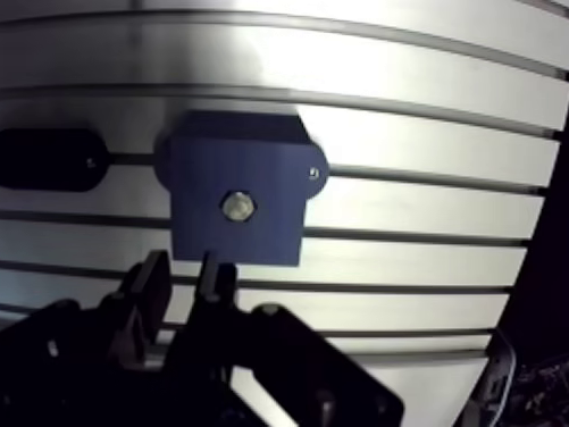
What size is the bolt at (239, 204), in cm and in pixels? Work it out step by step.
Physical span ≈ 1.8 cm
Edge pixels: (229, 220), (247, 193)
Apparent span = sqrt((247 - 229)^2 + (220 - 193)^2) = 32 px
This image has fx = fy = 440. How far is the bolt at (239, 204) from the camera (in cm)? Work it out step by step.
Distance from the camera = focal length * physical span / apparent span = 440 * 1.8 / 32 = 24.8 cm
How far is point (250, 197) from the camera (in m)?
0.23
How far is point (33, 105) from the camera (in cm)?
27.2
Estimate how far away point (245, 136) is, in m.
0.23
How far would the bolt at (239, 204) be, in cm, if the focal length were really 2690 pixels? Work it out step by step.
Distance from the camera = focal length * physical span / apparent span = 2690 * 1.8 / 32 = 151.3 cm
